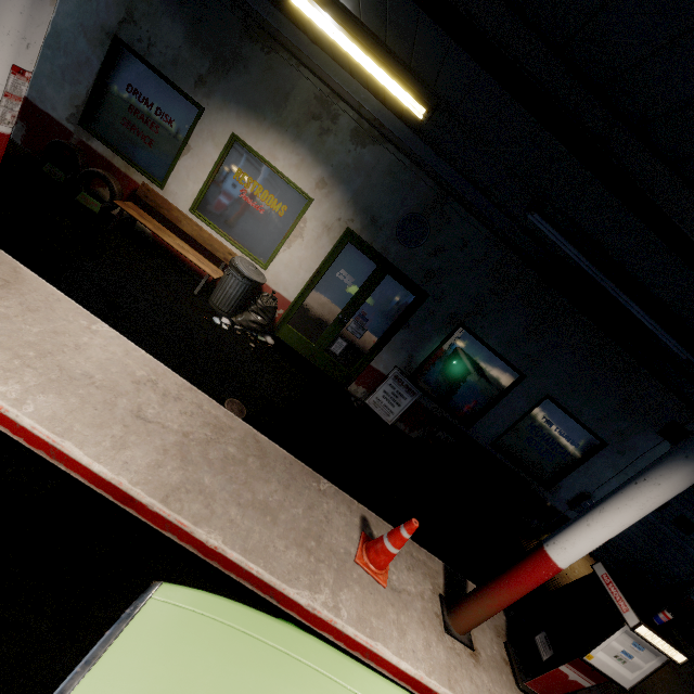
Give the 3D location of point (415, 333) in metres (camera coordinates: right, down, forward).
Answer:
(1.33, -0.26, 6.70)

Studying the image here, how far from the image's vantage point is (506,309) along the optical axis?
640 cm

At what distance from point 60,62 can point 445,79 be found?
6624 mm

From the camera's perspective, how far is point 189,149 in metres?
6.04

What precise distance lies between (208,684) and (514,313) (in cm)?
648

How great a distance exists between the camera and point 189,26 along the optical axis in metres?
5.48

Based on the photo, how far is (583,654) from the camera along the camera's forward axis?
3.33m

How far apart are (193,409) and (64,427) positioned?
1177 mm

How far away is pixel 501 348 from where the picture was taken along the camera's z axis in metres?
6.64

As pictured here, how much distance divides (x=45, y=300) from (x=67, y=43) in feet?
17.0

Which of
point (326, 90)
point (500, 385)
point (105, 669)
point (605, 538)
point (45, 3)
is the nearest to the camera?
point (105, 669)

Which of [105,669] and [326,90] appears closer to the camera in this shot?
[105,669]

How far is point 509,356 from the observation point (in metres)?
6.67

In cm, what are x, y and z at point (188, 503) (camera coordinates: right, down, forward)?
(-134, 132, 292)

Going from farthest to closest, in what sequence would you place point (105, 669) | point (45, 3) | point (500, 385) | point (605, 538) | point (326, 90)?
point (500, 385), point (326, 90), point (605, 538), point (45, 3), point (105, 669)

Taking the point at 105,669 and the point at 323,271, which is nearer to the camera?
the point at 105,669

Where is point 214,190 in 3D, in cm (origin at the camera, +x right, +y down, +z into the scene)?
(-240, -283, 627)

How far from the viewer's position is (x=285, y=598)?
2918 millimetres

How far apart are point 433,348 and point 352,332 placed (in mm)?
1602

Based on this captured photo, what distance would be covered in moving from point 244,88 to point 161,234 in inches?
109

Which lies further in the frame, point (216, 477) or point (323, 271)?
point (323, 271)

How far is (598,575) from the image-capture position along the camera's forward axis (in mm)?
3654

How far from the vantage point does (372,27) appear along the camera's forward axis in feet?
11.5
